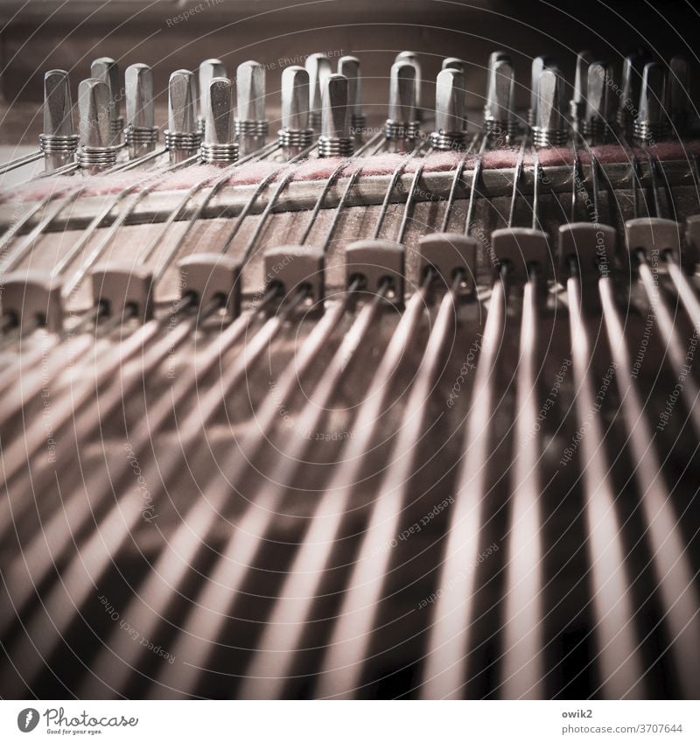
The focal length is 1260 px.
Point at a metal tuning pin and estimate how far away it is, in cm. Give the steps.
Location: (58, 122)
Edges: (57, 70), (59, 167)
Size in pixels = sqrt((59 - 57)^2 + (167 - 70)^2) = 97 px
Actual size: about 3.2 cm
Distance = focal length * actual size / size in pixels = 1260 * 3.2 / 97 = 41.6 cm
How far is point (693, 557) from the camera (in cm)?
40.9
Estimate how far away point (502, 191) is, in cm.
42.6
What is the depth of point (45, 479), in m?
0.40
